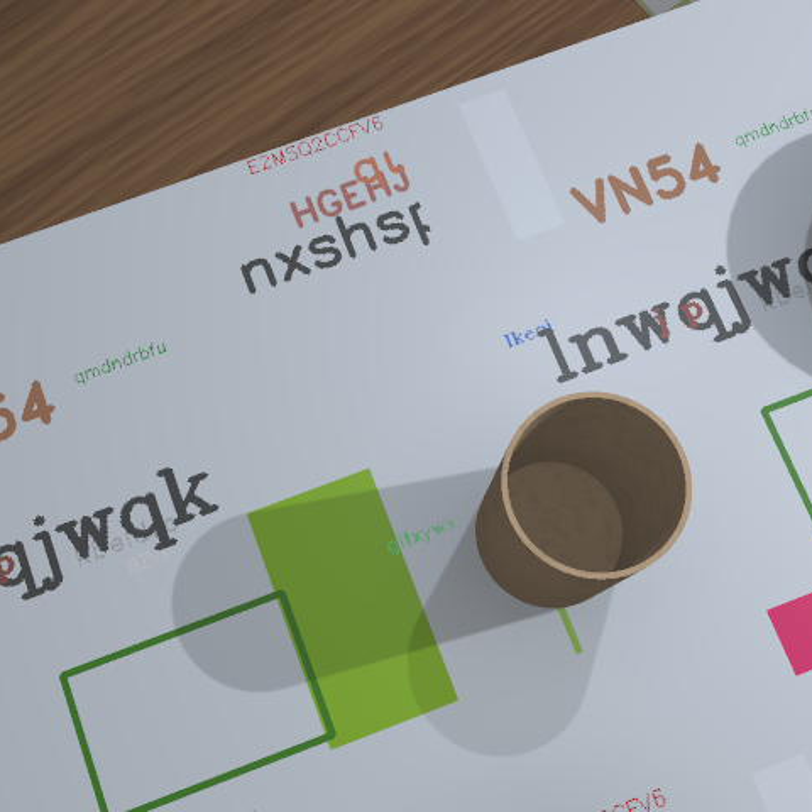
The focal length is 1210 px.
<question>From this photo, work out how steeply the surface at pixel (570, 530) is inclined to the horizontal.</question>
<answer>0 degrees.</answer>
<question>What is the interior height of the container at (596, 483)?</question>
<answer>86 millimeters.</answer>
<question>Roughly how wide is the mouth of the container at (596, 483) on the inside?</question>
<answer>48 millimeters.</answer>
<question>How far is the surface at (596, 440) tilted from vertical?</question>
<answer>0 degrees.</answer>
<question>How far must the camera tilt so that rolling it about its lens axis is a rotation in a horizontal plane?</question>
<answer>14 degrees.</answer>
